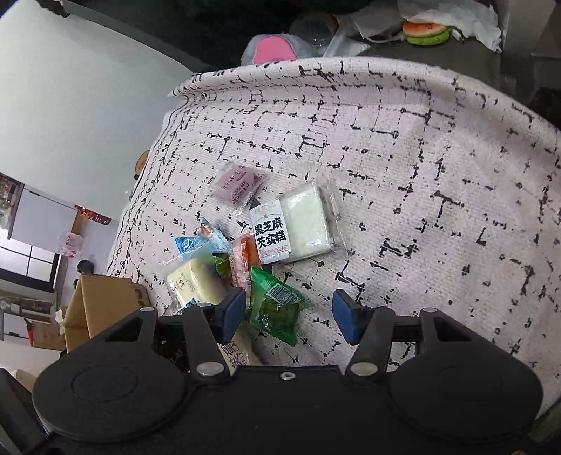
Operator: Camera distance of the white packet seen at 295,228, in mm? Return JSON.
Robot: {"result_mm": 194}
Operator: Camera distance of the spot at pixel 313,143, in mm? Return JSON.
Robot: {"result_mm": 231}
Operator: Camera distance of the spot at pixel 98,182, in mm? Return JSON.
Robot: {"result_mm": 1056}
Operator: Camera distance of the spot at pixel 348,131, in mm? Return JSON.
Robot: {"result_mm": 212}
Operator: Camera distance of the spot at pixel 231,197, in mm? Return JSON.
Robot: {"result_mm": 235}
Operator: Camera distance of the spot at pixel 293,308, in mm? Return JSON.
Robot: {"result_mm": 194}
